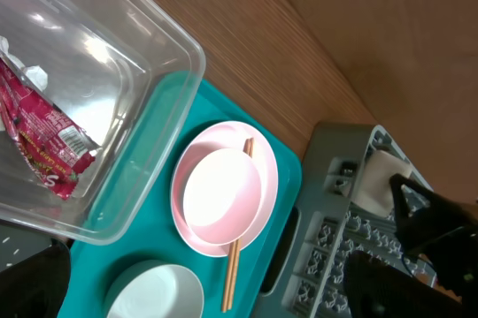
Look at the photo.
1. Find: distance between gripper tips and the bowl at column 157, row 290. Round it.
30 cm
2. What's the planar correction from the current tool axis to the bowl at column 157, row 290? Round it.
6 cm to the left; 23 cm down
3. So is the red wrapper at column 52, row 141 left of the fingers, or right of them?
left
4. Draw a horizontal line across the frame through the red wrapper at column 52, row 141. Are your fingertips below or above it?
below
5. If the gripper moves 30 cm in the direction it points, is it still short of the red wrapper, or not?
no
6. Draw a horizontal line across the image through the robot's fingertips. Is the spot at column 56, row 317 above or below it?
below
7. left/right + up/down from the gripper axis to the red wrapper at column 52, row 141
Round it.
14 cm to the left; 3 cm down
